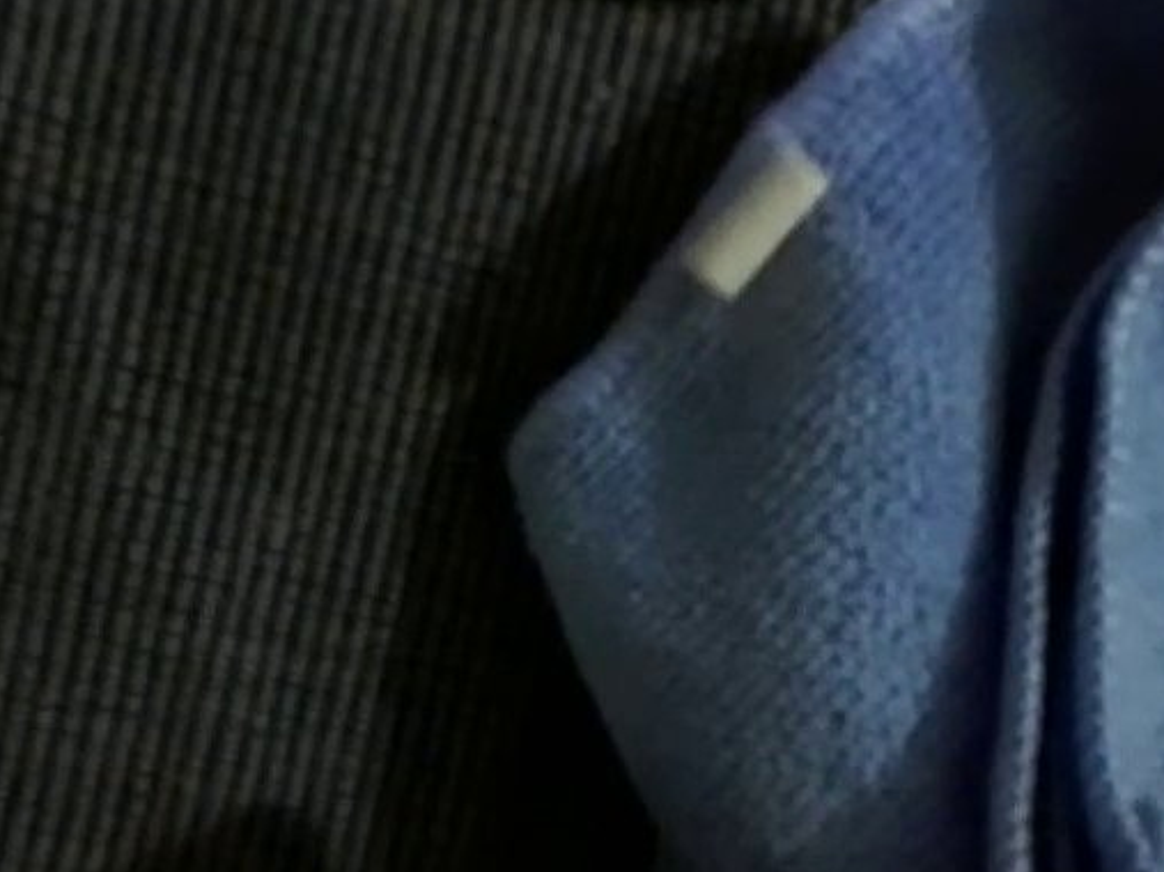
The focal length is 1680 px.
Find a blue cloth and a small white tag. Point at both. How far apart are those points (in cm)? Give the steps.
Blue cloth: at (1015, 499), depth ≈ 15.6 cm
Small white tag: at (761, 216), depth ≈ 15.2 cm
Gap across the image ≈ 3.5 cm
Depth gap = 15.6 - 15.2 = 0.4 cm
Straight-line distance = sqrt(gap across the image^2 + depth gap^2) = sqrt(3.5^2 + 0.4^2) = 3.5 cm
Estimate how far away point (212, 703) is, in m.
0.175
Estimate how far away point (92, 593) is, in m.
0.172
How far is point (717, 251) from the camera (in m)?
0.153
